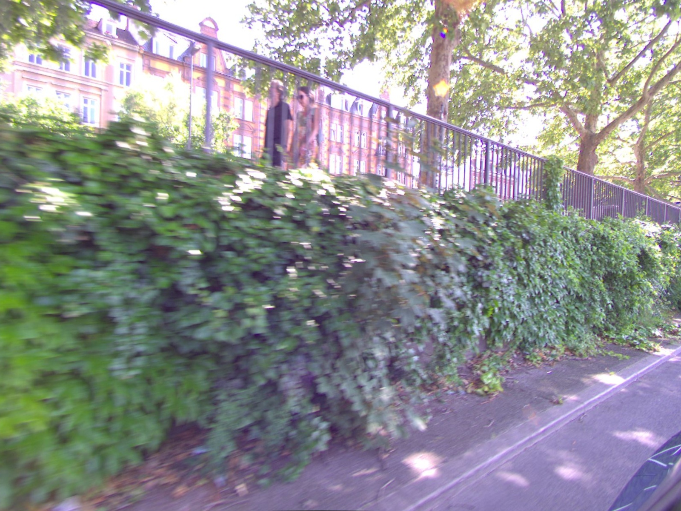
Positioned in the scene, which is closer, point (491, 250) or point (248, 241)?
point (248, 241)

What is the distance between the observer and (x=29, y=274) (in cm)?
206

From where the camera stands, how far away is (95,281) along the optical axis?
1.99 m

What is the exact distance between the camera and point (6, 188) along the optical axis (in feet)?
6.80

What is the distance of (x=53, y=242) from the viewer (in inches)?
79.7

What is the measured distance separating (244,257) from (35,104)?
4.42 feet

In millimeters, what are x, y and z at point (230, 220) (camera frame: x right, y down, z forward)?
(-679, -205, 2577)

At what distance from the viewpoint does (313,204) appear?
2949 mm

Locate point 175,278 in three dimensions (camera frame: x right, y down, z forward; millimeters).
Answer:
(-939, 127, 2360)

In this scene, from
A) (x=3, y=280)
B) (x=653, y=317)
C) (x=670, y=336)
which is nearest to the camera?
(x=3, y=280)

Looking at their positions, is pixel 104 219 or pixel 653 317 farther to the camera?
pixel 653 317

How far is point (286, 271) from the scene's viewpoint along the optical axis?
2.85 metres

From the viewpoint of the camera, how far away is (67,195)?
214 cm

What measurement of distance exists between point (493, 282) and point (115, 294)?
3.93 metres

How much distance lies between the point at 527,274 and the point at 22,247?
559 centimetres

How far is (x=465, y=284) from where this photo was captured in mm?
4167

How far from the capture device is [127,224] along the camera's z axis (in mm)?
2185

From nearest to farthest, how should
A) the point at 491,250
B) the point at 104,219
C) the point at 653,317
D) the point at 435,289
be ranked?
the point at 104,219 → the point at 435,289 → the point at 491,250 → the point at 653,317

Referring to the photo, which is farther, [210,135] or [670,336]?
[670,336]

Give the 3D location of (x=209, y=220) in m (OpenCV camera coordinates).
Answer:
(-0.83, -0.21, 2.62)

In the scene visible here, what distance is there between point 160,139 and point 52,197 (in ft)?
2.91

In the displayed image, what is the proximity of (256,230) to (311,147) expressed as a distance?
50.6 inches

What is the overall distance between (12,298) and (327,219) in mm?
1763
